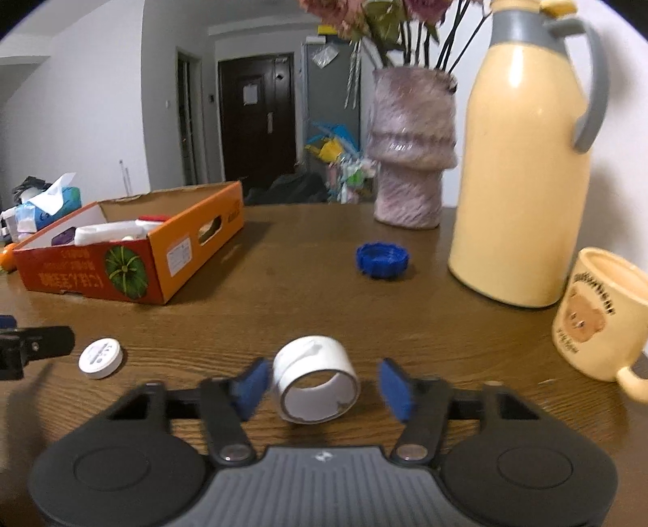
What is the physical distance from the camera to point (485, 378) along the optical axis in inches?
7.10

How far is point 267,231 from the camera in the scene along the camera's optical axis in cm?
42.6

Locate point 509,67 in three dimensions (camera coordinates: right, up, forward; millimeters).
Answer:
(160, 195, 167)

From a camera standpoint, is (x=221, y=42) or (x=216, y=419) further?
(x=221, y=42)

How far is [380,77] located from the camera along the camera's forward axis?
1.102ft

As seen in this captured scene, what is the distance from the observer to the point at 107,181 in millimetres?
2219

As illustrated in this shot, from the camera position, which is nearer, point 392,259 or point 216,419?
point 216,419

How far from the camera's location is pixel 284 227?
1.439ft

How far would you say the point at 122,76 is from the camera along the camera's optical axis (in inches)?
67.95

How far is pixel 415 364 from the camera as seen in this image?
197 millimetres

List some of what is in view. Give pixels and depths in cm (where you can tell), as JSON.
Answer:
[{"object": "bear mug", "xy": [600, 316]}, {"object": "yellow thermos jug", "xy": [523, 170], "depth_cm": 19.6}, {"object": "white tape roll", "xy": [314, 379]}, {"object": "blue cap", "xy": [383, 260], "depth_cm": 30.1}]

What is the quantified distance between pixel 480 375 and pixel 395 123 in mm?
328

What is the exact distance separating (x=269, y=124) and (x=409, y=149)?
4.471 metres

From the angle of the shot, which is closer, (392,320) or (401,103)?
(392,320)

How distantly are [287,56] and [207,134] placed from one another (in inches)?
66.68

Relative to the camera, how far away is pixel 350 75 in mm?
2296

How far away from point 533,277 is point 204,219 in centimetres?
34.7

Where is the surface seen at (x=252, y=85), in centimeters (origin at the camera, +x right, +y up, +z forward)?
(-109.3, 312.4, 367.3)
